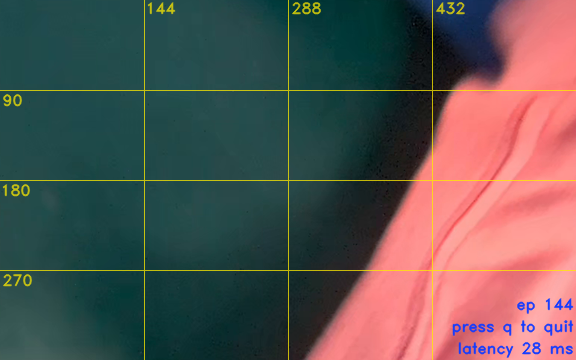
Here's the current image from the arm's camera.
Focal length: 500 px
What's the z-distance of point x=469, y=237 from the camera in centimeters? Approximately 15.2 centimeters
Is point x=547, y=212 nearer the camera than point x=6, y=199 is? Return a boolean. False
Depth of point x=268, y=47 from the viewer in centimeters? Approximately 14.0 centimeters
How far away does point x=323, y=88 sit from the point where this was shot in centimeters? Approximately 14.7 centimeters
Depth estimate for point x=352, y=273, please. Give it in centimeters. Approximately 15.4 centimeters
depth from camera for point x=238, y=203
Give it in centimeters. Approximately 13.8 centimeters
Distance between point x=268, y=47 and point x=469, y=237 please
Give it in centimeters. Approximately 7.4 centimeters
